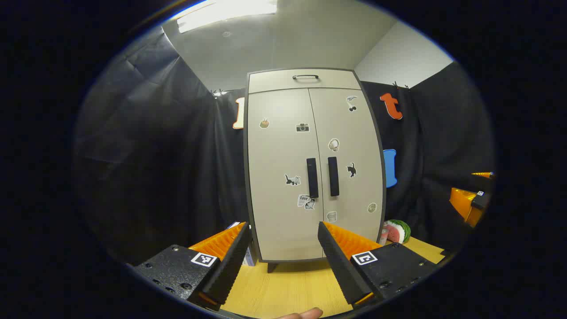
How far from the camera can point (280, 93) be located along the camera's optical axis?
19.77 inches

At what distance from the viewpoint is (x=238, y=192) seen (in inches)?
35.17

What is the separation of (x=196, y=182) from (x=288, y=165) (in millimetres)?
585

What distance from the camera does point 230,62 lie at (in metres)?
1.172

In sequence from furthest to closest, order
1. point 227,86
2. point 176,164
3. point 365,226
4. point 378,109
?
point 227,86
point 378,109
point 176,164
point 365,226

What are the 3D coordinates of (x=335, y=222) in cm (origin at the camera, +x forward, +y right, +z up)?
(43.9, 18.8, -24.8)

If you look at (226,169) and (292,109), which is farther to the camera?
(226,169)

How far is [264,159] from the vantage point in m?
0.474

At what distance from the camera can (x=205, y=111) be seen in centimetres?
80.6

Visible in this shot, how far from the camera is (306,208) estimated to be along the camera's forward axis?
0.453 meters

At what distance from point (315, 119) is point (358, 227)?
49.0 cm

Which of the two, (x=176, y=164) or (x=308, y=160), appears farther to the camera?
(x=176, y=164)

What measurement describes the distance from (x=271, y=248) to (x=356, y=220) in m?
0.345

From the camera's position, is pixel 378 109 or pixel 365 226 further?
pixel 378 109

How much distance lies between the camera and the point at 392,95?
78.2 centimetres

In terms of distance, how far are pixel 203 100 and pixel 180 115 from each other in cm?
30.8

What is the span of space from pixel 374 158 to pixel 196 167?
89.3 centimetres

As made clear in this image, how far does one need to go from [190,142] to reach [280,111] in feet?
1.774

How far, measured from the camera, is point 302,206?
454mm

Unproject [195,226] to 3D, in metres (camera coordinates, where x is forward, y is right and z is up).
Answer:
(0.601, -0.491, -0.413)

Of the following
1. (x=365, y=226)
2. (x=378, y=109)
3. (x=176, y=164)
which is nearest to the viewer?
(x=365, y=226)

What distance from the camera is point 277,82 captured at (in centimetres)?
50.9

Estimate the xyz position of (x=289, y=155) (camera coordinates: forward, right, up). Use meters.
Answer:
(0.470, 0.023, 0.022)
